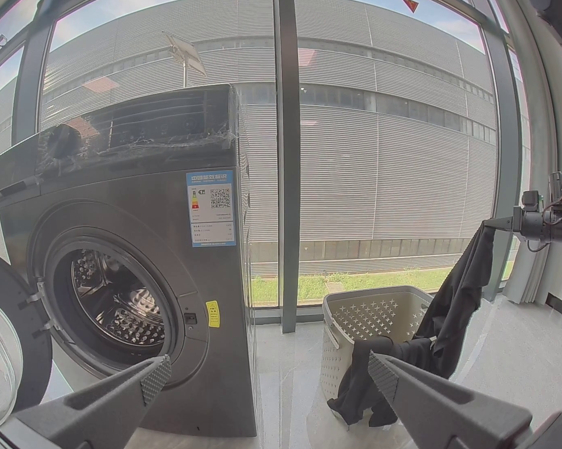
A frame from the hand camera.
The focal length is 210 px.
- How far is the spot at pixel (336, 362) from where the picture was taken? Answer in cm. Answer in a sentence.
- The estimated depth of the spot at pixel (336, 362) from the camera is 50.1 centimetres.
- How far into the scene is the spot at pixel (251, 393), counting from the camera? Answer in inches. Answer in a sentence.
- The spot at pixel (251, 393) sits 14.9 inches from the camera.
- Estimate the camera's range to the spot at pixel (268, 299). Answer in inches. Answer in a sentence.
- The spot at pixel (268, 299) sits 41.7 inches from the camera.
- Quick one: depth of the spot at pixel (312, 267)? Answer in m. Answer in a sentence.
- The estimated depth of the spot at pixel (312, 267) from the camera is 1.044 metres.
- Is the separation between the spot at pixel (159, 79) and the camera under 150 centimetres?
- Yes
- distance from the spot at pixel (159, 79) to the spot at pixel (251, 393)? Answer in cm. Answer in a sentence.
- The real-world distance between the spot at pixel (159, 79) and the spot at pixel (251, 393) is approximately 123.6 centimetres.
